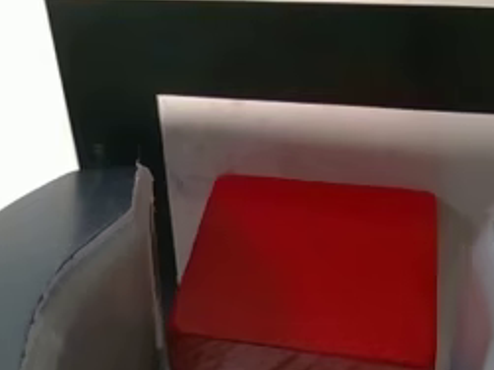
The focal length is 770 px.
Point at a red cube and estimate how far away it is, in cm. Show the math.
Location: (304, 313)
Edges: (170, 320), (435, 339)
Size in the image = sqrt((435 - 170)**2 + (339 - 320)**2) = 266 px
Real size ~ 3.9 cm
Depth = focal length * real size / size in the image = 770 * 3.9 / 266 = 11.3 cm
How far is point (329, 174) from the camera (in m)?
0.138
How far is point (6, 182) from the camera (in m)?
0.163
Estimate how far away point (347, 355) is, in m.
0.112
